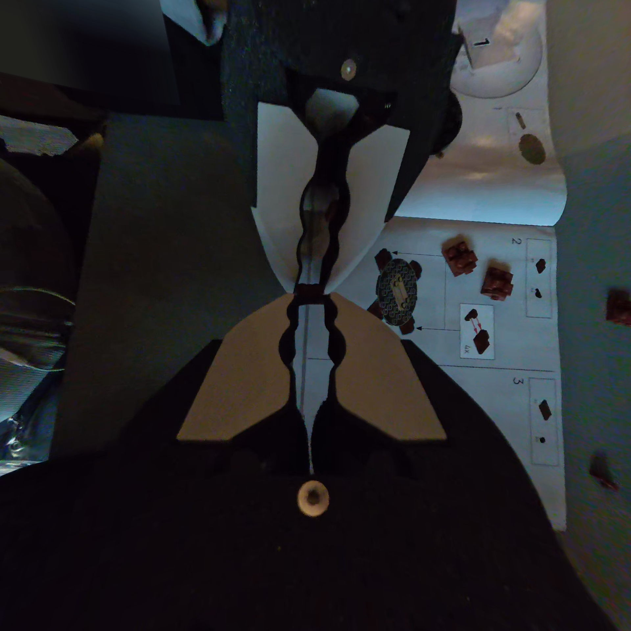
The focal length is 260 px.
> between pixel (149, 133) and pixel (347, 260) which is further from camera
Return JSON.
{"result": "pixel (149, 133)"}
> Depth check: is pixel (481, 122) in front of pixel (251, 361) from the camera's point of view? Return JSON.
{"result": false}
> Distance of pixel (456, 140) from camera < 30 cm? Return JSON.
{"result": true}
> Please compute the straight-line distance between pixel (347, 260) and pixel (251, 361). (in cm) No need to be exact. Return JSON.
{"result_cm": 9}
